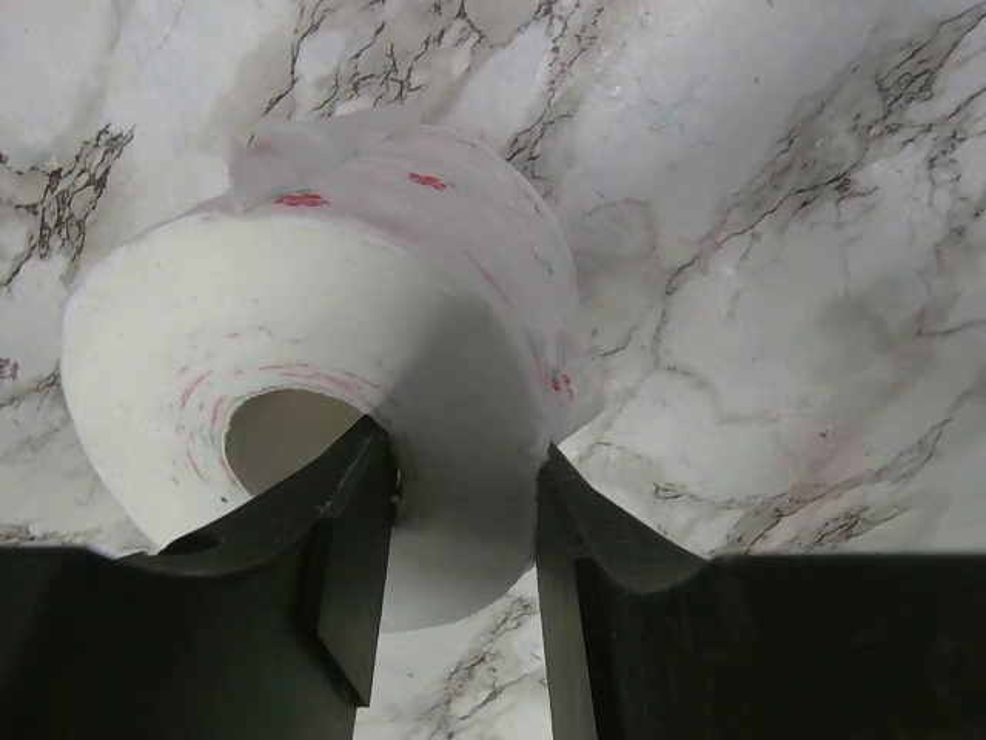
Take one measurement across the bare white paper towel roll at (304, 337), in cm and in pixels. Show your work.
True size: about 9.0 cm
Edges: (109, 256), (549, 439)
Size in the image = sqrt((549 - 109)^2 + (439 - 256)^2) = 477 px
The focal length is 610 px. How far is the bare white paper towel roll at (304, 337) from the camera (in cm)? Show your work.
Depth = focal length * true size / size in the image = 610 * 9.0 / 477 = 11.5 cm
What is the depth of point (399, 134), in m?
0.174
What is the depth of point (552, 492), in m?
0.107
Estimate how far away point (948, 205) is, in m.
0.216
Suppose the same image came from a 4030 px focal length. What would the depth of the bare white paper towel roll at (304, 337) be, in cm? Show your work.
Depth = focal length * true size / size in the image = 4030 * 9.0 / 477 = 76.0 cm
